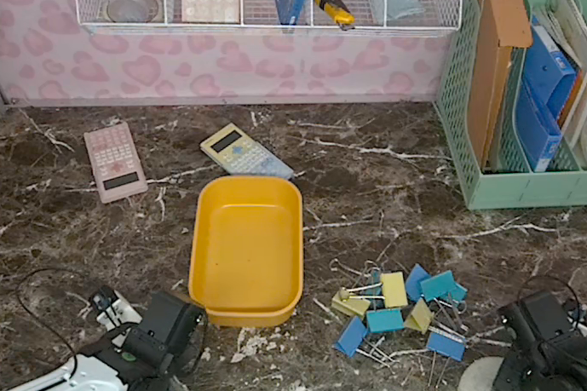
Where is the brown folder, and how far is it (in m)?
(499, 24), 0.855 m
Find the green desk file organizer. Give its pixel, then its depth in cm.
(555, 91), 97.5 cm
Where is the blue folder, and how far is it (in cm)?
(547, 79), 98.4 cm
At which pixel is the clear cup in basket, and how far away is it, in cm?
(123, 8), 98.0 cm
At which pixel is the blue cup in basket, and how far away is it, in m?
(394, 2), 1.034 m
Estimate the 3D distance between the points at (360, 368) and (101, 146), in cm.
58.6
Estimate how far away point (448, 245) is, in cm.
102.6
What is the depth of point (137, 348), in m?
0.70
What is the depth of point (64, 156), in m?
1.16
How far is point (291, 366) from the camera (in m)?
0.90
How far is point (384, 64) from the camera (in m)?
1.22
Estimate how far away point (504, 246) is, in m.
1.02
